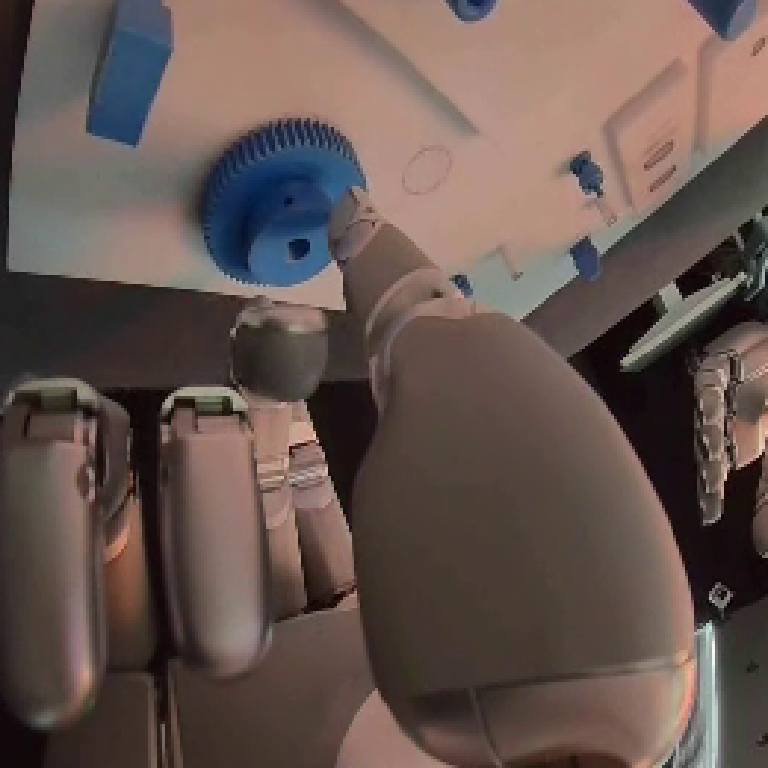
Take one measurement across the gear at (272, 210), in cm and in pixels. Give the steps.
Real size ≈ 5.2 cm
Opposite edges: (240, 280), (313, 122)
Size in pixels = sqrt((313 - 240)^2 + (280 - 122)^2) = 174 px
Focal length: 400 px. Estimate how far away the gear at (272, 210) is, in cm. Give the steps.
Distance = focal length * real size / size in pixels = 400 * 5.2 / 174 = 12.0 cm
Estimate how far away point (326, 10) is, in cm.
8.7
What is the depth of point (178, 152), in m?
0.104
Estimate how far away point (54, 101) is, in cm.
7.3
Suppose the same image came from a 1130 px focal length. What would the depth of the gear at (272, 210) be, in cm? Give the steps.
Distance = focal length * real size / size in pixels = 1130 * 5.2 / 174 = 33.8 cm
